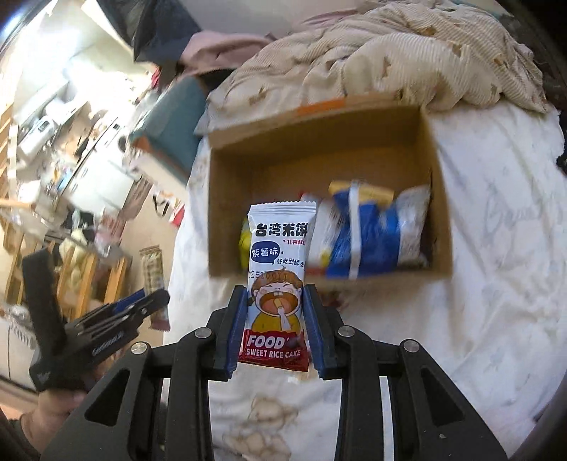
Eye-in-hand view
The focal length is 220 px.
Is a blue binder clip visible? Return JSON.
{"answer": false}
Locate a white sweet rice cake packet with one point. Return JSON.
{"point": [278, 262]}
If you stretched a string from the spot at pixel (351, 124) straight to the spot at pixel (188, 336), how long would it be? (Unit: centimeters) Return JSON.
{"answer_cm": 26.1}
